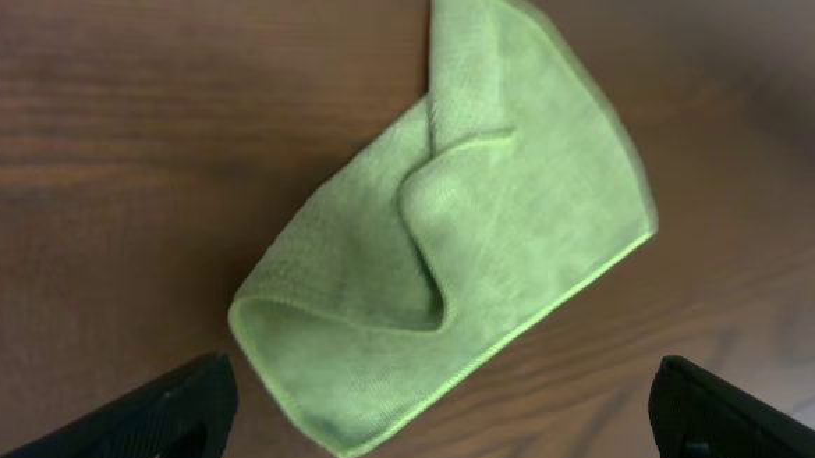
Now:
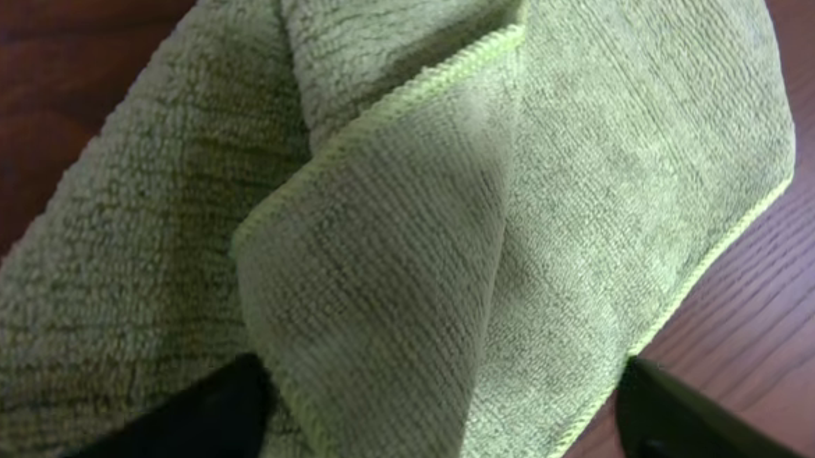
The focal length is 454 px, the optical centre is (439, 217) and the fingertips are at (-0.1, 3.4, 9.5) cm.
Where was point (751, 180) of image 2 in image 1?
[631, 230]
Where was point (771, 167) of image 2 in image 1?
[641, 225]
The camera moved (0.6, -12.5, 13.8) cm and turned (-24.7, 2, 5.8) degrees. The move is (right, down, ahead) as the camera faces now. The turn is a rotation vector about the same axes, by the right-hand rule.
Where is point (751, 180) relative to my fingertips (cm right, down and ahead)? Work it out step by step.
Same point in image 1: (631, 230)
Lens distortion: small
With the camera's turn undone = (631, 230) rotated by (24.7, -2, -5.8) degrees = (620, 4)
Disparity in y = 4 − 180 = -176 px
Pixels from centre = 4 − 217 = -213 px
Depth = (focal length × move down − pixels from centre × move ahead) / disparity = (454 × (-12.5) − (-213) × 13.8) / (-176) = (-5675 − (-2939.4)) / (-176) = -2735.6 / (-176) = 15.5 cm
Right of the camera ≈ 10.8 cm
Down from the camera ≈ -1.3 cm
From the fingertips = (right, down, depth) − fingertips = (10.8, -1.3, 15.5) − (-0.1, 3.4, 9.5) = (10.9, -4.7, 6.0) cm
If I closed now, would that point be between the fingertips? no
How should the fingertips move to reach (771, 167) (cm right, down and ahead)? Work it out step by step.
Same point in image 1: (641, 225)
Lens distortion: small
With the camera's turn undone = (641, 225) rotated by (24.7, -2, -5.8) degrees = (631, -3)
Disparity in y = -3 − 167 = -170 px
Pixels from centre = -3 − 217 = -220 px
Depth = (focal length × move down − pixels from centre × move ahead) / disparity = (454 × (-12.5) − (-220) × 13.8) / (-170) = (-5675 − (-3036)) / (-170) = -2639 / (-170) = 15.5 cm
Right of the camera ≈ 11.5 cm
Down from the camera ≈ -1.7 cm
From the fingertips = (right, down, depth) − fingertips = (11.5, -1.7, 15.5) − (-0.1, 3.4, 9.5) = (11.6, -5.1, 6.0) cm
If I closed now, would that point be between the fingertips? no
